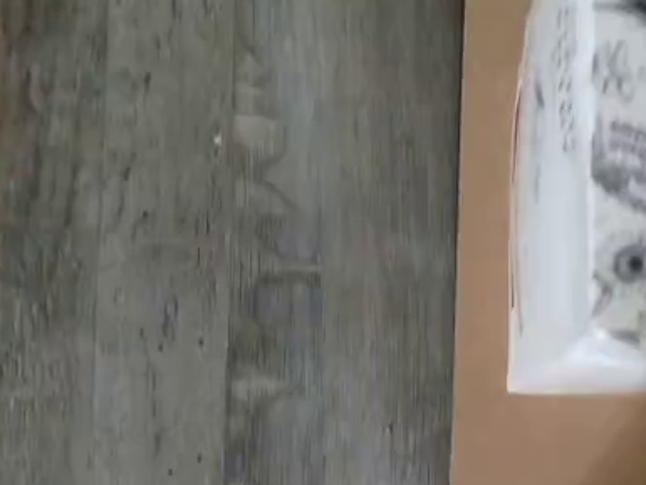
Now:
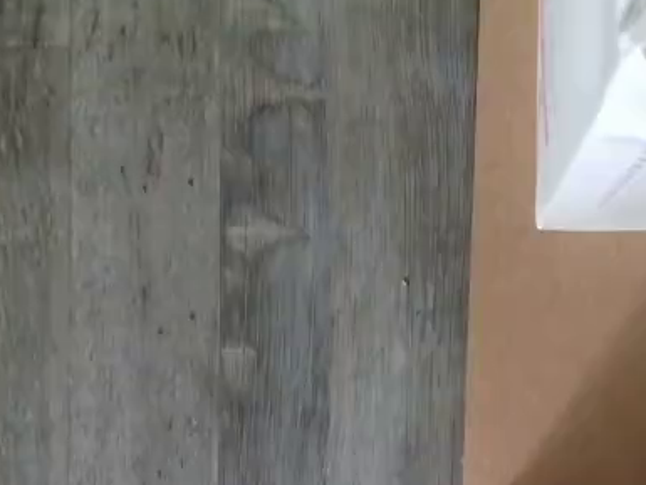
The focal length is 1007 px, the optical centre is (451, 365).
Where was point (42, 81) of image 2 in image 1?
[73, 255]
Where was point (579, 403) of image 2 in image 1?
out of view
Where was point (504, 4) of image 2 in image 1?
[478, 210]
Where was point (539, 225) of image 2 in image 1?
[510, 389]
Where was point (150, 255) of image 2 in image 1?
[163, 406]
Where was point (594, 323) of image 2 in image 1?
[556, 471]
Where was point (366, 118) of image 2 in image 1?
[355, 288]
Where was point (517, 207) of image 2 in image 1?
[492, 375]
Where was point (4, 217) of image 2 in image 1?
[33, 373]
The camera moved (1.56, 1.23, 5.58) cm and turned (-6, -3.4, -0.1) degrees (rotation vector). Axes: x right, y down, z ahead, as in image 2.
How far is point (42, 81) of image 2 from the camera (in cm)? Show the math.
Same point in image 1: (73, 255)
Lens distortion: small
Without the rotation = (73, 255) rotated by (6, 3.4, 0.1) degrees = (134, 149)
Shift in x = 134 − 42 = 92 px
Pixels from centre = 134 − 451 = -317 px
Depth = (focal length × move right − pixels from centre × move ahead) ÷ shift = (1007 × 1.56 − (-317) × 5.58) ÷ 92 = (1570.92 − (-1768.86)) ÷ 92 = 3339.78 ÷ 92 = 36.3 cm
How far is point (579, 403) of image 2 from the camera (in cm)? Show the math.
Same point in image 1: out of view, so can't triangulate
Depth ≈ 30.1 cm
